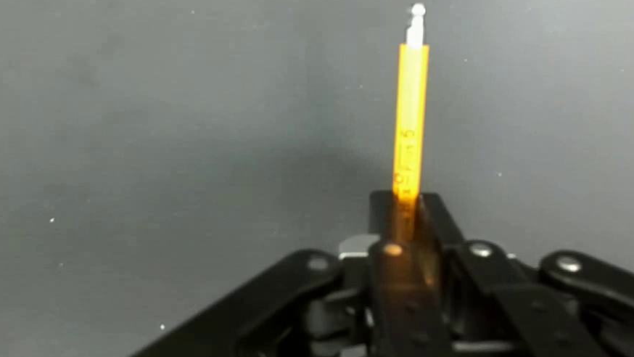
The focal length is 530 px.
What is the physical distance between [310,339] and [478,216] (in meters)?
0.13

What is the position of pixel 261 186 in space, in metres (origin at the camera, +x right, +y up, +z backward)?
(-0.024, -0.003, -0.233)

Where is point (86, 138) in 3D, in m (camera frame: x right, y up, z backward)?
(-0.100, 0.017, -0.229)

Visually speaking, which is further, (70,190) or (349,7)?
(70,190)

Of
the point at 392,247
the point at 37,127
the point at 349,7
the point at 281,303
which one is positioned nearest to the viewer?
the point at 281,303

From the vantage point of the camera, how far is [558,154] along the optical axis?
221 mm

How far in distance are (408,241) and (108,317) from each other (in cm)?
18.2

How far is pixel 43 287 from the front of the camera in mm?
257

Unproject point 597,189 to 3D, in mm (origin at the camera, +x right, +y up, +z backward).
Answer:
(118, -5, -225)

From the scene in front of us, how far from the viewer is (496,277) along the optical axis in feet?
0.38

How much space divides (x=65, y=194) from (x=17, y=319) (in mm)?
76

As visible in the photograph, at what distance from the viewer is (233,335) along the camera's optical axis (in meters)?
0.10

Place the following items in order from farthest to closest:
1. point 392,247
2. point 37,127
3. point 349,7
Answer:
1. point 37,127
2. point 349,7
3. point 392,247

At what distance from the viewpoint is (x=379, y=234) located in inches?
5.78

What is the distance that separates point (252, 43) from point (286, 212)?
0.07 m

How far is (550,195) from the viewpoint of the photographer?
0.745 ft

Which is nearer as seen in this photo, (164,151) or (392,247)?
(392,247)

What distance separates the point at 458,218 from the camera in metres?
0.23

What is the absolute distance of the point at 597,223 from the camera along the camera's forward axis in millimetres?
230

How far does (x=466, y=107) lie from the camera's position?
0.22m

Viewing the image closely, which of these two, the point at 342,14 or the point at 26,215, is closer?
the point at 342,14

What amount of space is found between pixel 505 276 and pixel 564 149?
0.12m
